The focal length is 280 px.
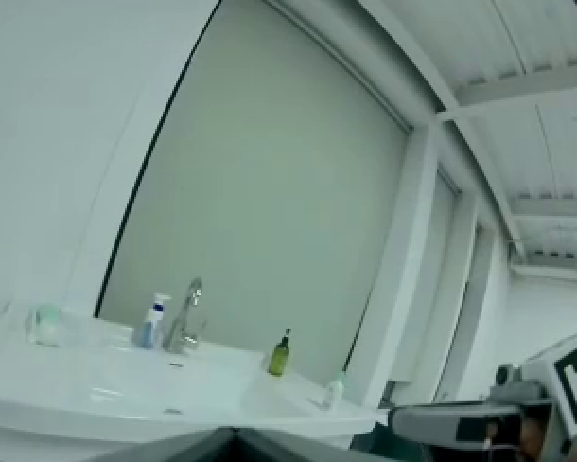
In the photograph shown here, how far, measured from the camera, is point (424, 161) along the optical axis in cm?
202.3

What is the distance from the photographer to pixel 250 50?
1.323m

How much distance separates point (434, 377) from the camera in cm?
221.6

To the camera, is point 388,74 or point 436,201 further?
point 436,201

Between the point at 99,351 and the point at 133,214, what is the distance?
1.739 feet

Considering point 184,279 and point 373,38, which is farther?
point 373,38

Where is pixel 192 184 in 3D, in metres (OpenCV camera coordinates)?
(-0.382, -0.196, 1.118)

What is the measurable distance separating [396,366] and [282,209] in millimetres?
1650

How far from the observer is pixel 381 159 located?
1.951 meters

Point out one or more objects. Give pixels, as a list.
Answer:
- vanity [116, 394]

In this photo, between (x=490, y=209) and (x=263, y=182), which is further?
(x=490, y=209)

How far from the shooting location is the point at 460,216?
105.81 inches

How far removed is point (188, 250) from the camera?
3.595 feet

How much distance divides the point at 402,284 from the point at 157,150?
1.590 metres

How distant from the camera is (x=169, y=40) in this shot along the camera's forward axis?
0.901 meters

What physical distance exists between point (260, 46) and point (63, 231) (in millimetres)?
1257

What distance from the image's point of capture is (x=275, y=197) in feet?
4.525

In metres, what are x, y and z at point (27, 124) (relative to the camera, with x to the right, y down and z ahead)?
(-0.724, -0.353, 0.615)
